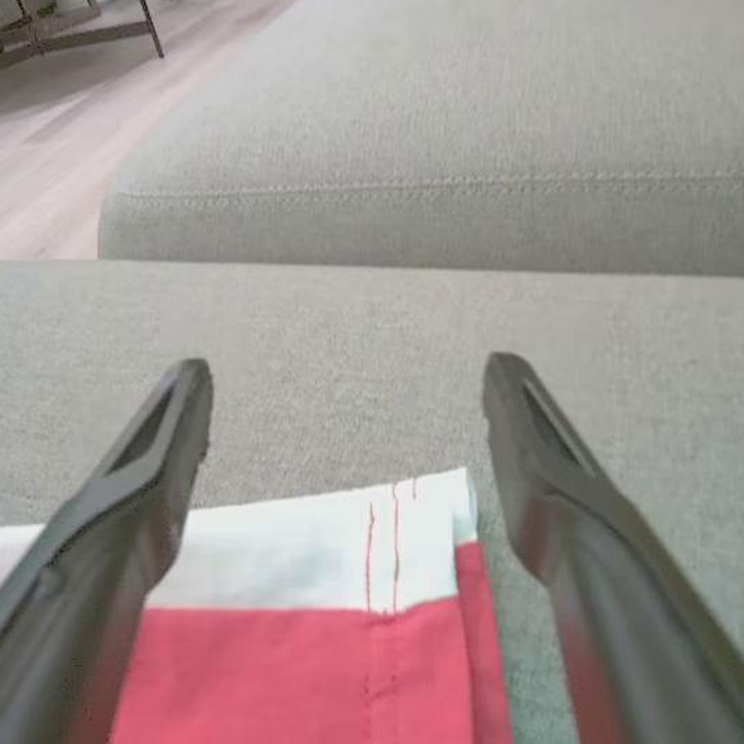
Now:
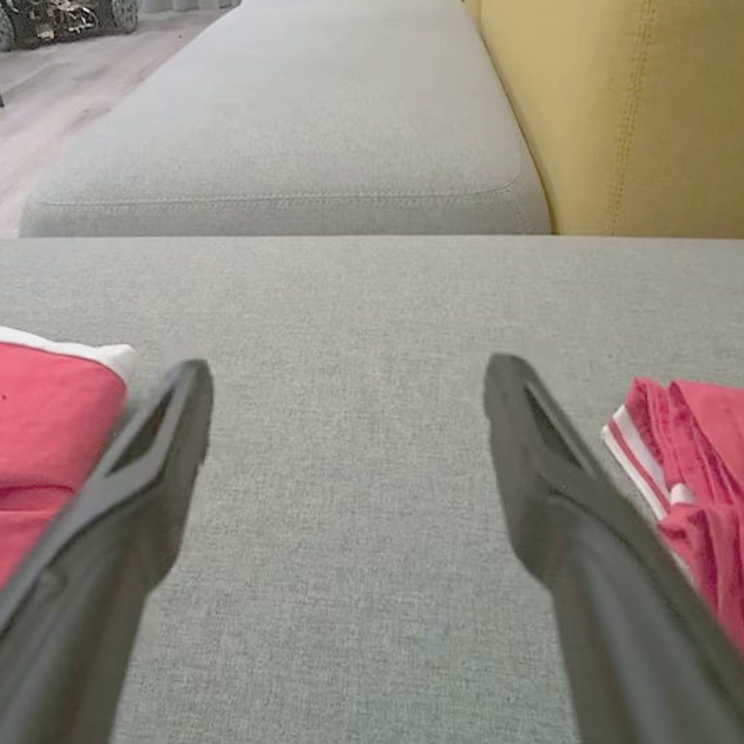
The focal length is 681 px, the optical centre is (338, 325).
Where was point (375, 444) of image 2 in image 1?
out of view
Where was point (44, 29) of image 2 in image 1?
out of view
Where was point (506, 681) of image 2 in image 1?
out of view
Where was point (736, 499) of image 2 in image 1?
out of view
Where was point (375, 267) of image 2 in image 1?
[699, 413]
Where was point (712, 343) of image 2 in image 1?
out of view
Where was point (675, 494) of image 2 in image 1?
out of view
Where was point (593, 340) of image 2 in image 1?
out of view
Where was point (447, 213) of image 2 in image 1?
out of view
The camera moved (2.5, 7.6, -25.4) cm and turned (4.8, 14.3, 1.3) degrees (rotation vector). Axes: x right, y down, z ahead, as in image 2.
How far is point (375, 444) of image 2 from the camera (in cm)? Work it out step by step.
Match in image 1: out of view, so can't triangulate
Depth by eye ≈ 30.4 cm
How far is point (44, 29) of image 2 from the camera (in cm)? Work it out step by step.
Match in image 1: out of view, so can't triangulate
Depth by eye ≈ 308.0 cm
